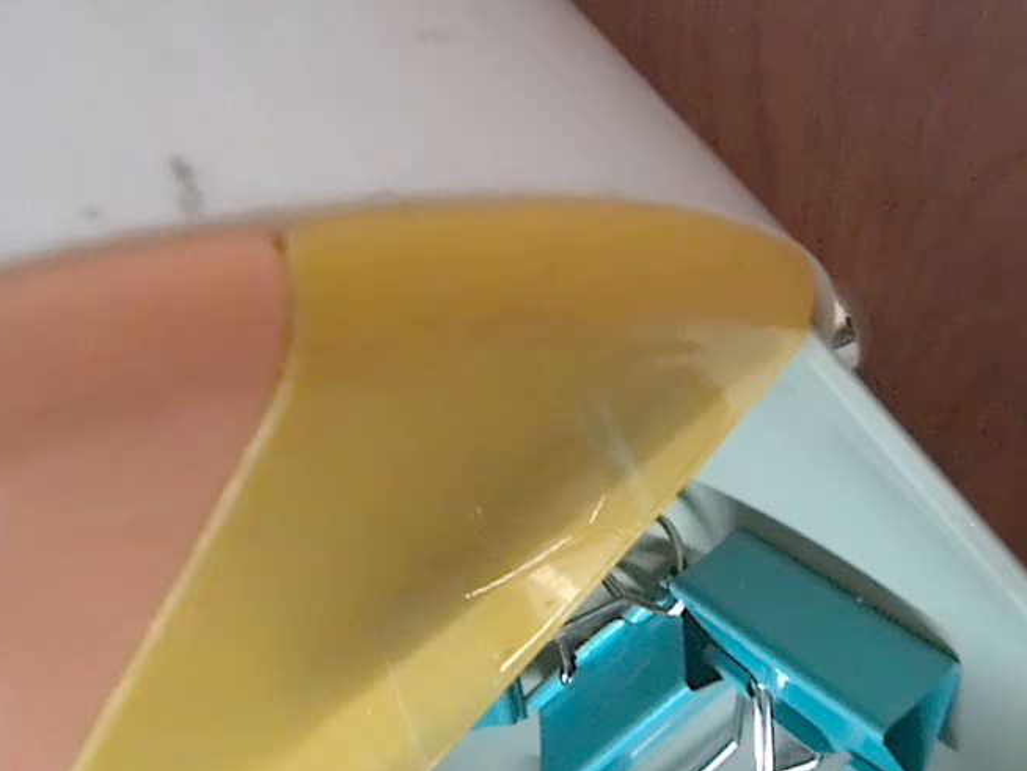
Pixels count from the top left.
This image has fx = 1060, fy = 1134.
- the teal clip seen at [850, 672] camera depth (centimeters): 19.2
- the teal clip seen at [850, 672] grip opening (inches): 1.0
